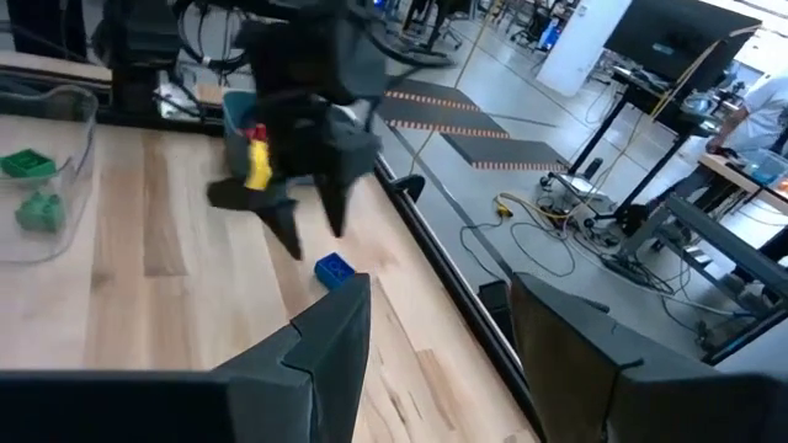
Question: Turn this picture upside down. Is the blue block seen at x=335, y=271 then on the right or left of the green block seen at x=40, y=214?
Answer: left

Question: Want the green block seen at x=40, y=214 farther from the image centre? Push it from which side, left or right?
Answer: right

